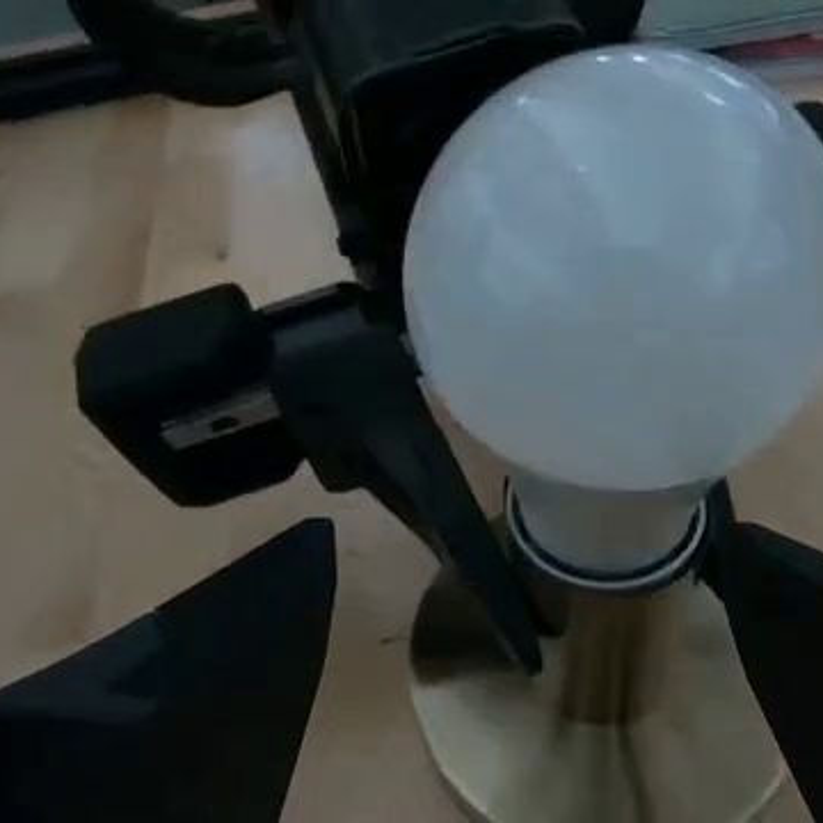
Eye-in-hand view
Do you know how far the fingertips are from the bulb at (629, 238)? approximately 0.046m
